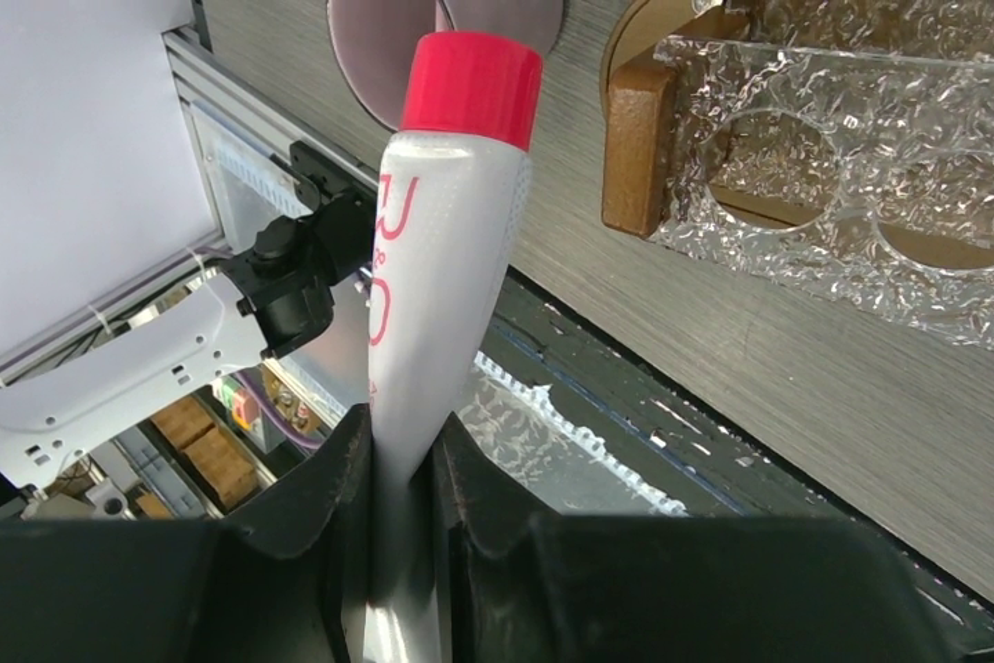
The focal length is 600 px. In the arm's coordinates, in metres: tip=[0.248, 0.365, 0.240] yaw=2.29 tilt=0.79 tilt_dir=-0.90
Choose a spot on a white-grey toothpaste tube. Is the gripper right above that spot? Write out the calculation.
White-grey toothpaste tube: pixel (442, 278)
Where the gripper would land: (650, 207)
Error right in the image: about 0.008 m (measured in the arm's xy plane; from this camera angle, the point appears left of the landing spot)
Error up in the image: about 0.047 m (measured in the arm's xy plane; from this camera angle, the point appears below the landing spot)
Image right, in the arm's axes = (cos(yaw), sin(yaw)) = (cos(2.29), sin(2.29)) = (-0.659, 0.752)
Image up, in the arm's axes = (-sin(yaw), cos(yaw)) = (-0.752, -0.659)
Move = error right * image right + error up * image up = 0.008 * (-0.659, 0.752) + 0.047 * (-0.752, -0.659) = (-0.041, -0.025) m
New position = tip + move = (0.248, 0.365) + (-0.041, -0.025) = (0.207, 0.340) m
Distance to move = sqrt((-0.041)^2 + (-0.025)^2) = 0.048 m
Lined up (within 0.02 m)? 0.048 >= 0.02, so no
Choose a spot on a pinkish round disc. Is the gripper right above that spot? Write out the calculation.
Pinkish round disc: pixel (385, 36)
Where the gripper would land: (650, 207)
Error right in the image: about -0.172 m
Error up in the image: about 0.001 m
Image right, in the arm's axes = (cos(yaw), sin(yaw)) = (cos(2.29), sin(2.29)) = (-0.659, 0.752)
Image up, in the arm's axes = (-sin(yaw), cos(yaw)) = (-0.752, -0.659)
Move = error right * image right + error up * image up = -0.172 * (-0.659, 0.752) + 0.001 * (-0.752, -0.659) = (0.113, -0.130) m
New position = tip + move = (0.248, 0.365) + (0.113, -0.130) = (0.361, 0.235) m
Distance to move = sqrt(0.113^2 + (-0.130)^2) = 0.172 m
Lined up (within 0.02 m)? 0.172 >= 0.02, so no
